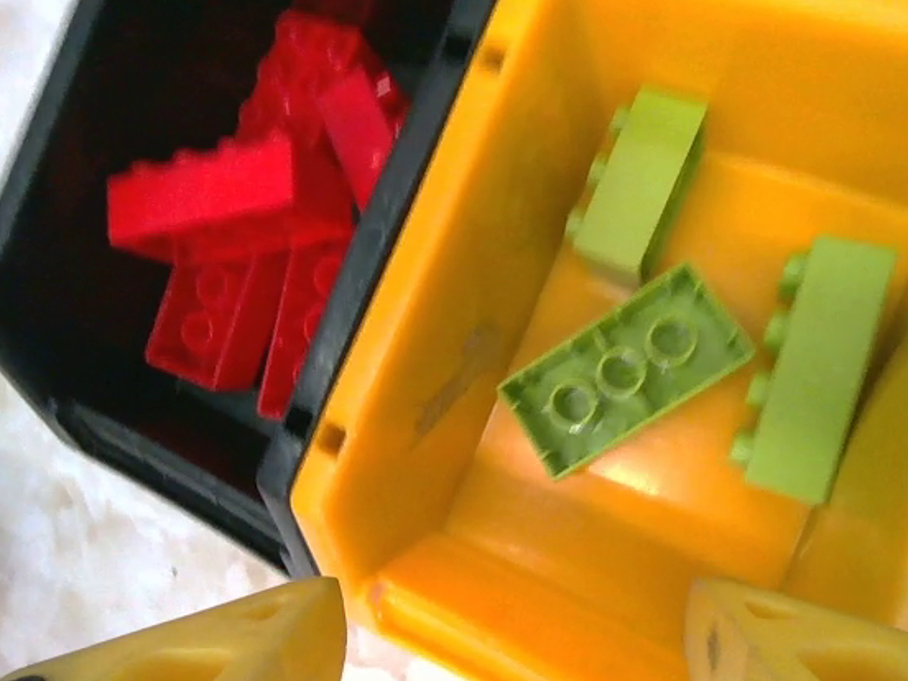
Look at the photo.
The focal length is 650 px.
Would shoving the lime green lego at (668, 342) leftward bring it closer to the middle of the picture? yes
Hand placement for shoving the lime green lego at (668, 342) toward the gripper: left or right side of it, from the camera's view? right
